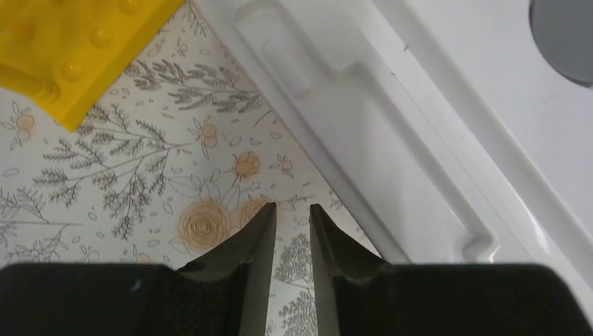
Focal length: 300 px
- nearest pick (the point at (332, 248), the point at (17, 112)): point at (332, 248)
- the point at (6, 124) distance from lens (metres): 0.225
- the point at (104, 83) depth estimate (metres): 0.220
